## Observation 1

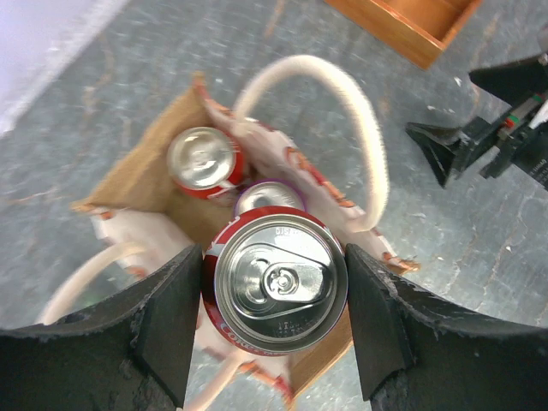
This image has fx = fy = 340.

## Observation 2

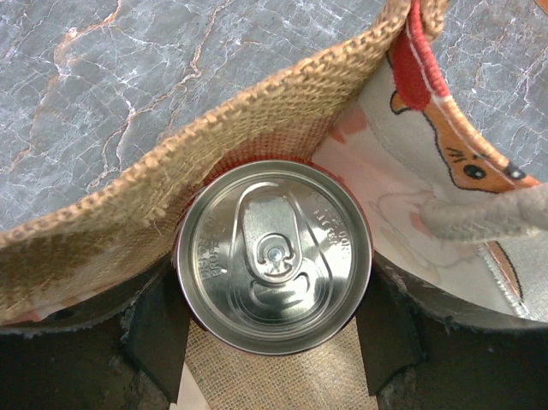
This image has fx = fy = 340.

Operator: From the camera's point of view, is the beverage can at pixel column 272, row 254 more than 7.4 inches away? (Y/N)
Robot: N.
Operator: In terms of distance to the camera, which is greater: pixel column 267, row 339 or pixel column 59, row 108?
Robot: That would be pixel column 59, row 108.
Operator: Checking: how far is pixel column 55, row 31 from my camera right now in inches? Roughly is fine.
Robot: I'd say 8 inches.
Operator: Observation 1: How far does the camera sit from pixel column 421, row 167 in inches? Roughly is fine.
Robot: About 15 inches.
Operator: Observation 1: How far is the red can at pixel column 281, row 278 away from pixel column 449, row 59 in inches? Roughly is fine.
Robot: I'd say 16 inches.
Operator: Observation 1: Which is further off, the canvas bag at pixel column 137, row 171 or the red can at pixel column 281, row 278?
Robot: The canvas bag is the more distant one.
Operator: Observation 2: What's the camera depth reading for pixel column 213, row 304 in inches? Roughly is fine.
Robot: I'd say 4 inches.
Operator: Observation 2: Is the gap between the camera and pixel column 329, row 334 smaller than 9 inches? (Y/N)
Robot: Y.
